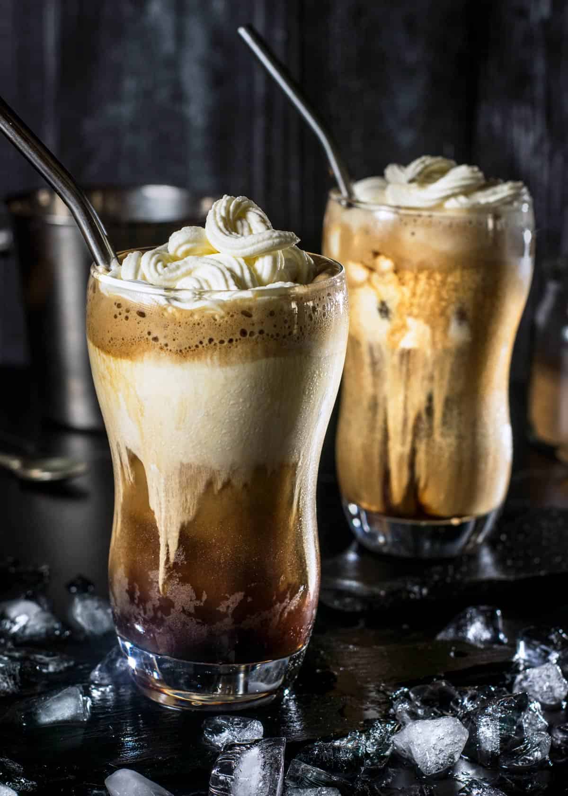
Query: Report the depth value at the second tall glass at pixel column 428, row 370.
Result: 672 millimeters
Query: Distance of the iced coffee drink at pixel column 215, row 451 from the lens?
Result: 557 millimeters
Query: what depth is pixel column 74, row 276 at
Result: 803 millimeters
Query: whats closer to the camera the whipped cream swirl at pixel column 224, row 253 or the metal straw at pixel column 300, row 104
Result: the whipped cream swirl
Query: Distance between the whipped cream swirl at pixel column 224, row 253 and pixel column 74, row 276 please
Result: 262 millimeters
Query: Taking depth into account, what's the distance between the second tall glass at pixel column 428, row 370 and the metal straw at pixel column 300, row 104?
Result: 114 millimeters
